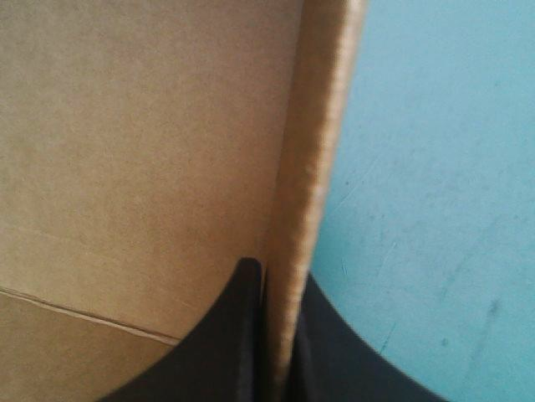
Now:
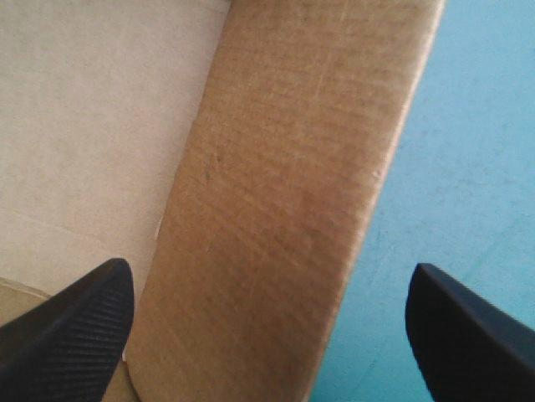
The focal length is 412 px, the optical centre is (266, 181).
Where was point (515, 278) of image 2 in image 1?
[512, 267]
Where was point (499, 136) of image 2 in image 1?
[488, 148]
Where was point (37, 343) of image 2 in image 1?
on the gripper
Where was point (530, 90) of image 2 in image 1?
[511, 109]
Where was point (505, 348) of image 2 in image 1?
on the gripper
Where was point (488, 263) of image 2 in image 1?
[488, 254]
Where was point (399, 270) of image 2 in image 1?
[412, 260]
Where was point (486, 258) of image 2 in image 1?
[486, 249]
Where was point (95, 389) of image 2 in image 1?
on the gripper
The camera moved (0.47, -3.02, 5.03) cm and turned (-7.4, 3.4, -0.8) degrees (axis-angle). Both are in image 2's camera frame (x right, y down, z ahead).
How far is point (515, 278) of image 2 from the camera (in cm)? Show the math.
In image 1: (512, 267)
Lens distortion: small
With the camera's turn undone = (512, 267) rotated by (7.4, -3.4, 0.8) degrees = (475, 214)
Shift in y = 214 - 278 = -64 px
Pixels from centre = 214 - 181 = 33 px
Depth = (focal length * move down - pixels from centre * move ahead) / shift = (412 * (-3.02) - 33 * 5.03) / (-64) = (-1244.24 - 165.99) / (-64) = -1410.23 / (-64) = 22.0 cm
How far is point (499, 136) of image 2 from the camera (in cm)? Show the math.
In image 1: (488, 148)
Lens distortion: small
With the camera's turn undone = (488, 148) rotated by (7.4, -3.4, 0.8) degrees = (462, 98)
Shift in y = 98 - 136 = -38 px
Pixels from centre = 98 - 181 = -83 px
Depth = (focal length * move down - pixels from centre * move ahead) / shift = (412 * (-3.02) - (-83) * 5.03) / (-38) = (-1244.24 - (-417.49)) / (-38) = -826.75 / (-38) = 21.8 cm
